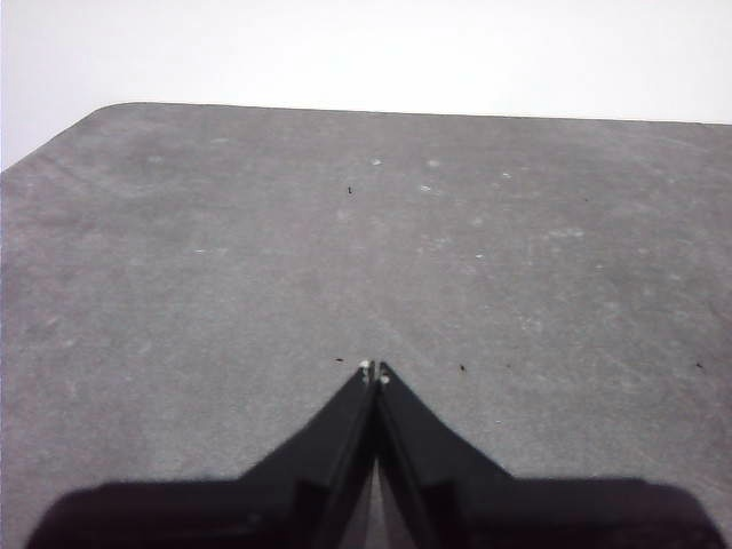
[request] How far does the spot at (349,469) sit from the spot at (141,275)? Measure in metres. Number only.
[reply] 0.332
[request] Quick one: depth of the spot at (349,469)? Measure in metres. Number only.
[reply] 0.090
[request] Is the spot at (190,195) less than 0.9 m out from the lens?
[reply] yes
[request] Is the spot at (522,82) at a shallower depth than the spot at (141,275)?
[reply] no
